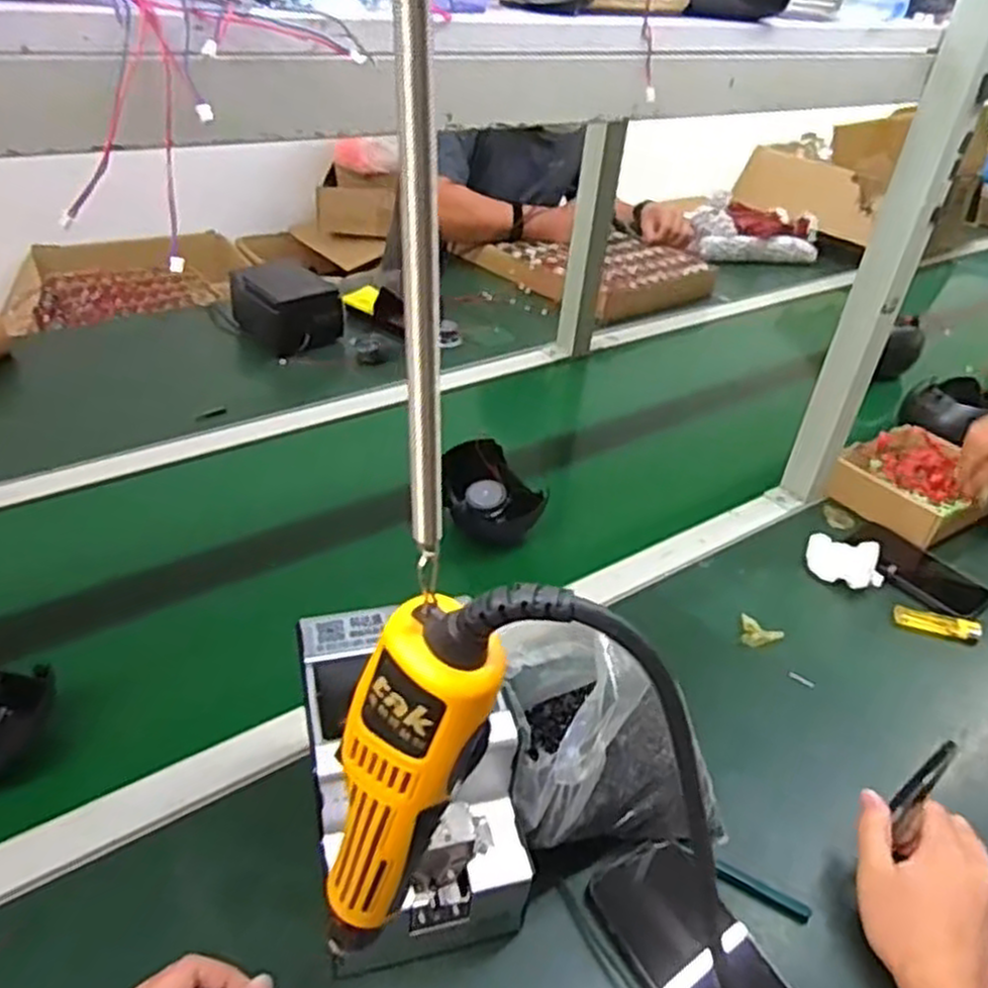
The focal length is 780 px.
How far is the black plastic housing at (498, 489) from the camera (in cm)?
84.9
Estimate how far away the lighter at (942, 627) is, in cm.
78.9
